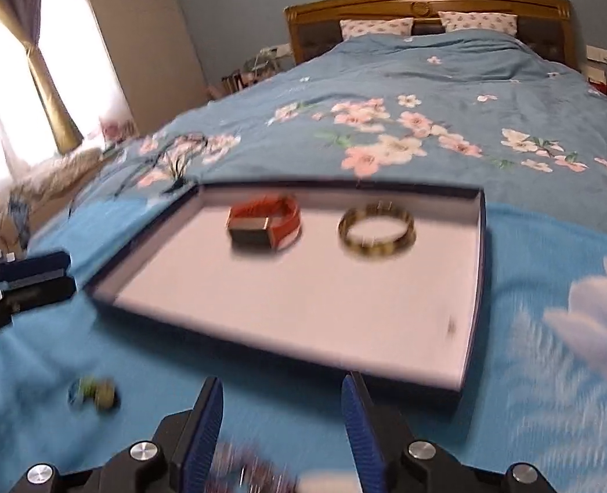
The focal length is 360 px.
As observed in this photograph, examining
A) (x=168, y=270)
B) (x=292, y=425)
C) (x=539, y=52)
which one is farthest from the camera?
(x=539, y=52)

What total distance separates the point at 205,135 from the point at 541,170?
3.127ft

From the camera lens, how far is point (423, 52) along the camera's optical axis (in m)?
1.506

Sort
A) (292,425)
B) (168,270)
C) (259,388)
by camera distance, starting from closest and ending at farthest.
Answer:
(292,425) → (259,388) → (168,270)

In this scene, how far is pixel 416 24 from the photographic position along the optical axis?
1709 millimetres

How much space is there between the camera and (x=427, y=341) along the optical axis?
0.635ft

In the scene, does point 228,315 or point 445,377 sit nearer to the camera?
point 445,377

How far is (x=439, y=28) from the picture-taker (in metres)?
1.645

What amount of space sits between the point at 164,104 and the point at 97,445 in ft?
9.140

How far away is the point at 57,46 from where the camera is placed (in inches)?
71.81

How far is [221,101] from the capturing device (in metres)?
1.373

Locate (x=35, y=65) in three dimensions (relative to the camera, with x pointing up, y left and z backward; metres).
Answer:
(1.375, 1.811, -1.737)

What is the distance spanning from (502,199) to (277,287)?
339 mm

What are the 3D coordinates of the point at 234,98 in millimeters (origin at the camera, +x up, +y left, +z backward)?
(630, 275, -1389)

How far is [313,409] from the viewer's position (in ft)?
0.569

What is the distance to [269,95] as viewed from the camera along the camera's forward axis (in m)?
1.251

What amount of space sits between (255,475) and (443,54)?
5.989 feet

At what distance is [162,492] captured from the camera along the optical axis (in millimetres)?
58

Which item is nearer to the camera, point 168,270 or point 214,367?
point 214,367

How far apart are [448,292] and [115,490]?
217 mm

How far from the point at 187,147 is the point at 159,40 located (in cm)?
198.3

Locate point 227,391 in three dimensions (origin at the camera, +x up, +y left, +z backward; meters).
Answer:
(-0.084, 0.044, -0.193)
